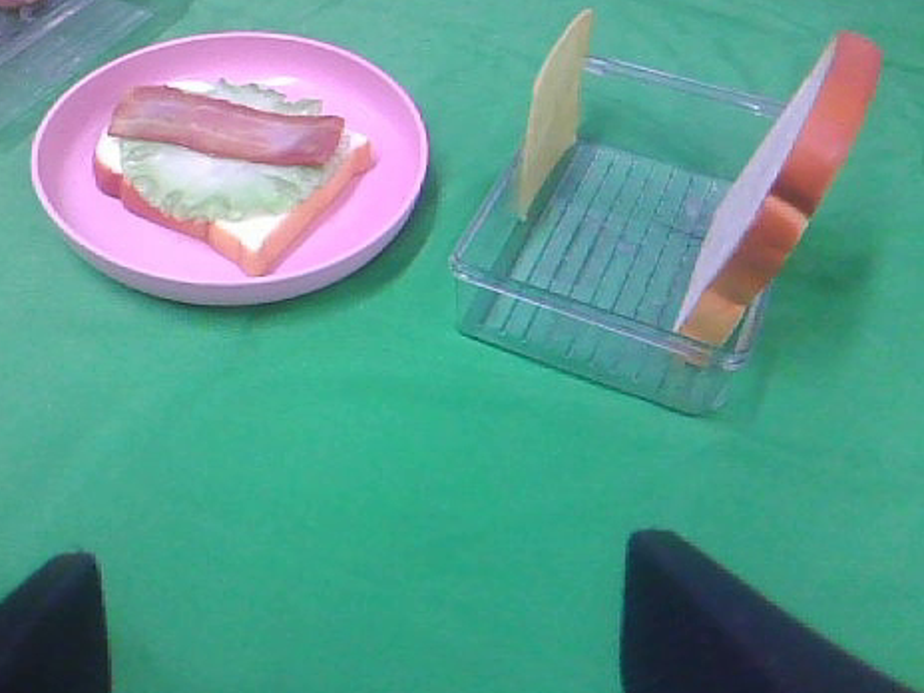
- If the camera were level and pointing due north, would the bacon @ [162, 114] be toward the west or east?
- West
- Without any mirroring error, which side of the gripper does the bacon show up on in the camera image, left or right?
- Left
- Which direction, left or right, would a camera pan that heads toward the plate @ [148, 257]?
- Left
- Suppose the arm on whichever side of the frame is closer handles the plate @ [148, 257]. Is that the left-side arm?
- Yes
